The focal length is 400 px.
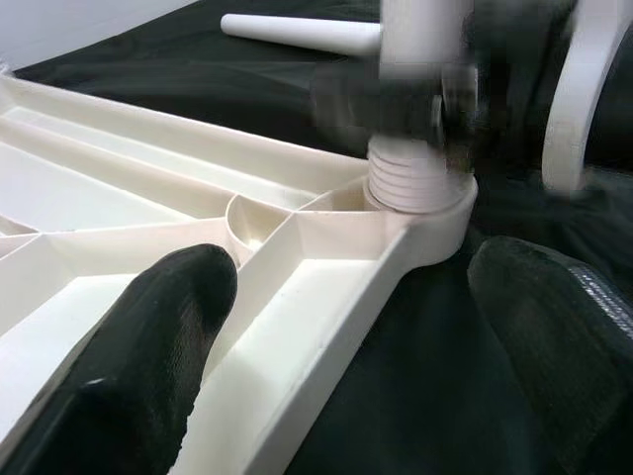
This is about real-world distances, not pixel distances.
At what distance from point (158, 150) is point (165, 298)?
0.210 metres

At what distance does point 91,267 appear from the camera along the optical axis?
0.189m

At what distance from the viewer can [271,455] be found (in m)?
0.113

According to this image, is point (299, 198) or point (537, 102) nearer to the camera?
point (537, 102)

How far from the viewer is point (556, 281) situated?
0.231ft

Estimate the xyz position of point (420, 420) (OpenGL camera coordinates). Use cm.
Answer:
(3.5, -6.2, -13.7)

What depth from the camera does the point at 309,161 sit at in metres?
0.209

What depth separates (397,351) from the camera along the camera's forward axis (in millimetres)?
159

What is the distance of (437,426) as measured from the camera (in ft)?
0.440

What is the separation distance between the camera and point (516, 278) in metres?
0.080

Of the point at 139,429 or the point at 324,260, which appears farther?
the point at 324,260

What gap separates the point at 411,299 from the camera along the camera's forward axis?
178 millimetres

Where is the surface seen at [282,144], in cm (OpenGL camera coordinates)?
(-1.9, 4.8, -21.2)

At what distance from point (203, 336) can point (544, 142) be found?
111 mm

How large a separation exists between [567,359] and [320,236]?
0.120 metres

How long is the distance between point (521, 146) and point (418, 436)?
100 mm

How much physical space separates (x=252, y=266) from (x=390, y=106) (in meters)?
0.080

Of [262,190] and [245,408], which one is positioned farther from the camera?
[262,190]

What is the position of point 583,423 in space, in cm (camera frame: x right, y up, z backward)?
(4.2, -3.0, -6.4)

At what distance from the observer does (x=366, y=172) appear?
192 millimetres

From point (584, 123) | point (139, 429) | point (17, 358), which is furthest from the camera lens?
point (17, 358)

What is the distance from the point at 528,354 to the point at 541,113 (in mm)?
76

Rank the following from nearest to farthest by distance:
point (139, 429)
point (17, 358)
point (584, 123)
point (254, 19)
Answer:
point (139, 429) → point (584, 123) → point (17, 358) → point (254, 19)
